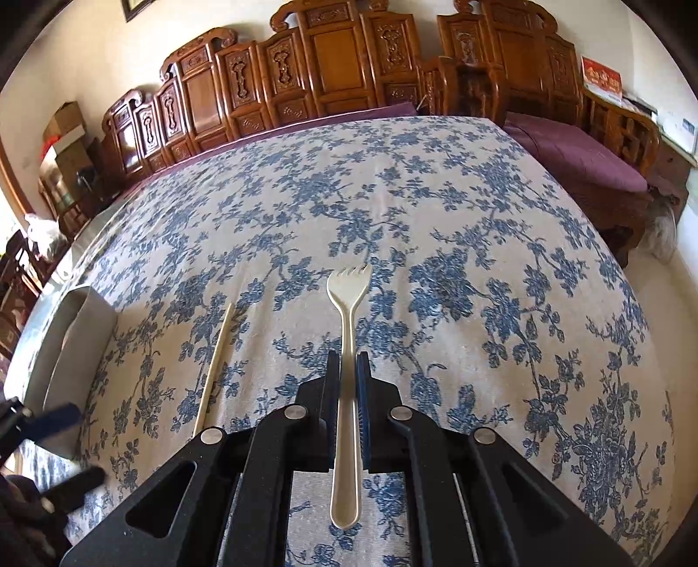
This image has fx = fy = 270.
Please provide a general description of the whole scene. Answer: The photograph shows an indoor room in which a black gripper is positioned above a table covered with a blue and white floral cloth. A pale fork and a thin, light-coloured stick are visible over the cloth. Carved wooden seating with purple cushions stands behind the table.
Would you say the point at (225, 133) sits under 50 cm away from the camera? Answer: no
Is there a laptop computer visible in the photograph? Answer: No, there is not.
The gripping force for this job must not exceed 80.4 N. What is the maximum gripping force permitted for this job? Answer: 80.4 N
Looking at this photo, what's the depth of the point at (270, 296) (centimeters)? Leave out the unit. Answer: 20.7
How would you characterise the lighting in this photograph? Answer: Bright indoor lighting
